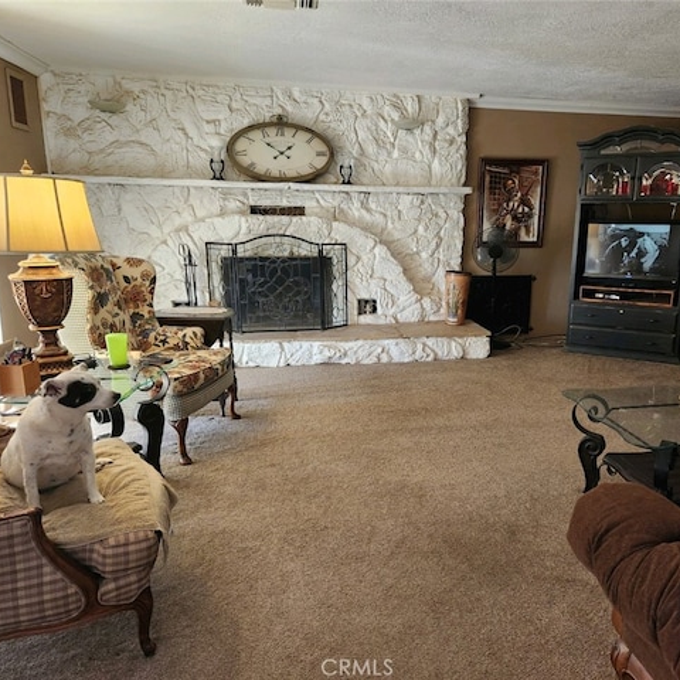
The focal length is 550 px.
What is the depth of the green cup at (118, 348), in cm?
239.5
